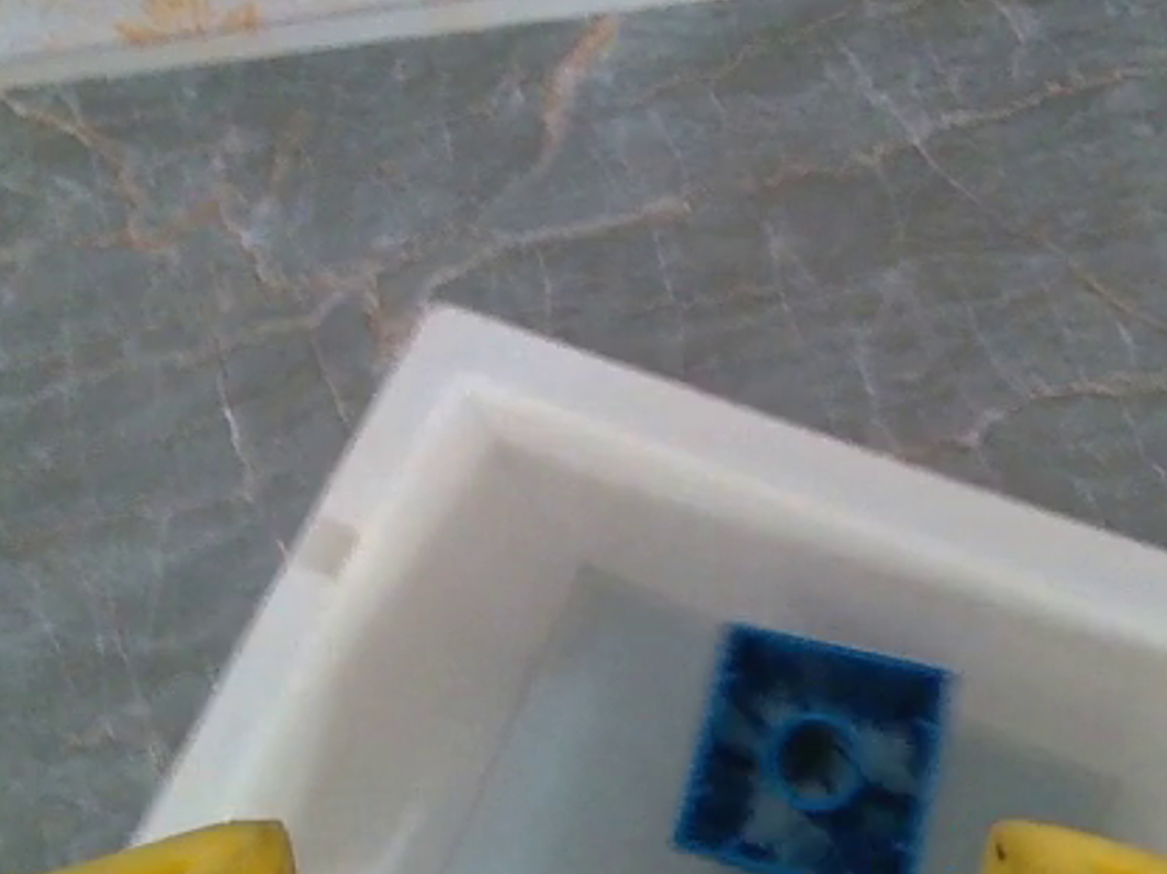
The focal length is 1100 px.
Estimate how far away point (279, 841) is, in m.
0.09
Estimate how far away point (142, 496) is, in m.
0.23
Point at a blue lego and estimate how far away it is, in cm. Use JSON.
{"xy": [814, 765], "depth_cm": 15.1}
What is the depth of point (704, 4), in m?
0.26
